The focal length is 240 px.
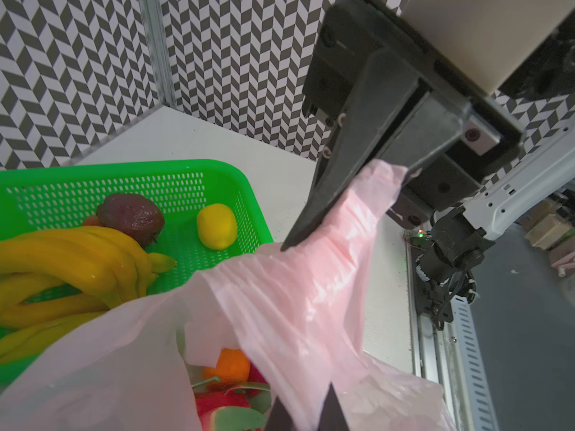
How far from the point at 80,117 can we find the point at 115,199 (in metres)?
0.290

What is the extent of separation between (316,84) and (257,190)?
0.434 m

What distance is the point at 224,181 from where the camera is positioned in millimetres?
439

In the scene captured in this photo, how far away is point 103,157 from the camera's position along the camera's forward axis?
20.79 inches

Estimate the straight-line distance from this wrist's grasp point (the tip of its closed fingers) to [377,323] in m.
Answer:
0.365

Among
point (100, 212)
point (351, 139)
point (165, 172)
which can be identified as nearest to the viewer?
point (351, 139)

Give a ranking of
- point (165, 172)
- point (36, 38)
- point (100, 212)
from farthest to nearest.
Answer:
point (36, 38), point (165, 172), point (100, 212)

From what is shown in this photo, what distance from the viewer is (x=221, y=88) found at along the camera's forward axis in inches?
27.43

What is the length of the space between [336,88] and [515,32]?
0.066 m

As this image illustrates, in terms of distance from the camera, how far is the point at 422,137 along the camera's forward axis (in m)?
0.087

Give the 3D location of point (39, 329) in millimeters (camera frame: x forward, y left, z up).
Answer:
(275, 275, -119)

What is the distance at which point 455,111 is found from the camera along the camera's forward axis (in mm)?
91

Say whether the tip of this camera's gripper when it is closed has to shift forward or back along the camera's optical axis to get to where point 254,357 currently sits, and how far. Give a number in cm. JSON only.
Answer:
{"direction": "back", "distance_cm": 2.4}

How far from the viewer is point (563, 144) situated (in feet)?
0.940

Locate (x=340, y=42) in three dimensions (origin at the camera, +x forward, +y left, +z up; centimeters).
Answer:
(10.6, -2.3, 6.8)

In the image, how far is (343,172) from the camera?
0.269 feet

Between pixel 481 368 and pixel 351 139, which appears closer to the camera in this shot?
pixel 351 139

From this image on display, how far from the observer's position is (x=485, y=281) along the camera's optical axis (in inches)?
19.59

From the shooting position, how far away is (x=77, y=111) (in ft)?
1.711

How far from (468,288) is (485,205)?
0.695 feet

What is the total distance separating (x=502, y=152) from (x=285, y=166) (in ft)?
1.778

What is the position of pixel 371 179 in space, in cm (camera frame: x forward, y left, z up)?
(7.9, -2.8, 1.1)

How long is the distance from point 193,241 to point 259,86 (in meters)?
0.440

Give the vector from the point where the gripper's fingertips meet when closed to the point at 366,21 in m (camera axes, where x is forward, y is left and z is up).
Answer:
(0.009, -0.027, 0.129)

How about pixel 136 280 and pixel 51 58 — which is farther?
pixel 51 58

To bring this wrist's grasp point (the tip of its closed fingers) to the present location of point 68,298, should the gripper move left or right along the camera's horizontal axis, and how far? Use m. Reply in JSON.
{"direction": "left", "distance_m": 0.277}

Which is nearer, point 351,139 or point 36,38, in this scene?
point 351,139
